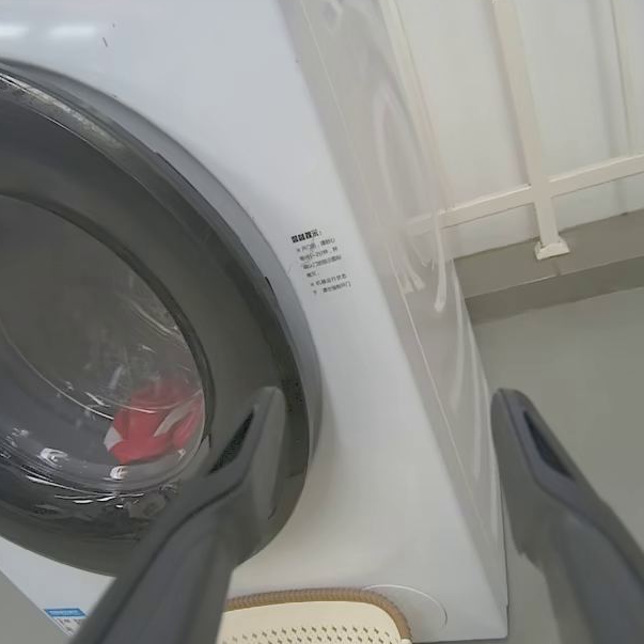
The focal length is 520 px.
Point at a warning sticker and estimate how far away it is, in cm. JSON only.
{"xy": [315, 246], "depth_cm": 36.6}
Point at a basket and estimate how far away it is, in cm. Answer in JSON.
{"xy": [315, 643], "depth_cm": 59.2}
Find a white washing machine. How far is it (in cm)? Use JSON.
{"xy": [64, 200], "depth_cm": 35.5}
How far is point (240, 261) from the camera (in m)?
0.34
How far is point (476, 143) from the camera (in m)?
1.26
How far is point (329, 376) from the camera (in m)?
0.42
